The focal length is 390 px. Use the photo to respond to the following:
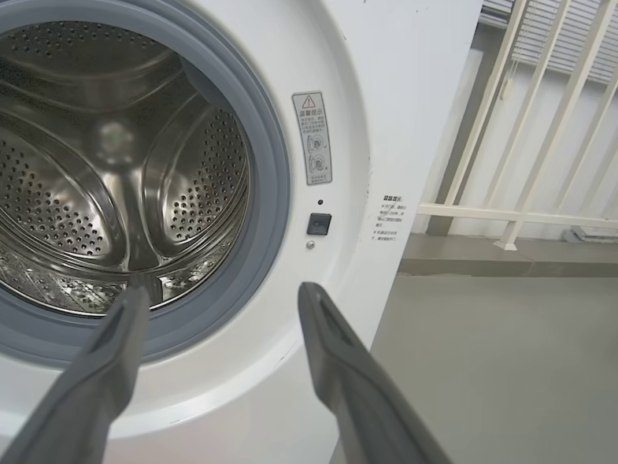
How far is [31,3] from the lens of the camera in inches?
8.19

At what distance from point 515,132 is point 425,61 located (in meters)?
1.439

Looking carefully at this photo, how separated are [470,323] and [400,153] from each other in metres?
0.966

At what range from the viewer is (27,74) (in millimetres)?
468

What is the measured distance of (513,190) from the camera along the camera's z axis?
177.8cm

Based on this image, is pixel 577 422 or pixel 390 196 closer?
pixel 390 196

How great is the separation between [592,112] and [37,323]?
6.797 ft

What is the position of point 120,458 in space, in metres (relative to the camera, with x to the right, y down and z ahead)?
(-0.195, 0.238, 0.372)

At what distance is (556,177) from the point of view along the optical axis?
5.999 feet

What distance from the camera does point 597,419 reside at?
0.918 m

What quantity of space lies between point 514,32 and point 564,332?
3.258ft

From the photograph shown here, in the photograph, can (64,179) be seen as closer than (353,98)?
No

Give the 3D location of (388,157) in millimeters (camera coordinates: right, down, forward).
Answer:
(67, -64, 351)

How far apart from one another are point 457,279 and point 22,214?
4.357ft

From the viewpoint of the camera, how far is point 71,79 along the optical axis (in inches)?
19.79

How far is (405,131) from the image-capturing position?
0.349 meters

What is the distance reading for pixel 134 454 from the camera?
0.378 m

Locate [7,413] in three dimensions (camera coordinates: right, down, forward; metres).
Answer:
(-0.284, 0.176, 0.318)

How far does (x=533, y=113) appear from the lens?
1.662 m

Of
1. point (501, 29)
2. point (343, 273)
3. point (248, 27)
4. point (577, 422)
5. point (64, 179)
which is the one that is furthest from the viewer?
point (501, 29)

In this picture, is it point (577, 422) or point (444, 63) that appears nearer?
point (444, 63)

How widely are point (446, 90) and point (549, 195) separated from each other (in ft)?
5.789

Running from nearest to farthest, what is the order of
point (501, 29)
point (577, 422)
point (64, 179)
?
point (64, 179) → point (577, 422) → point (501, 29)
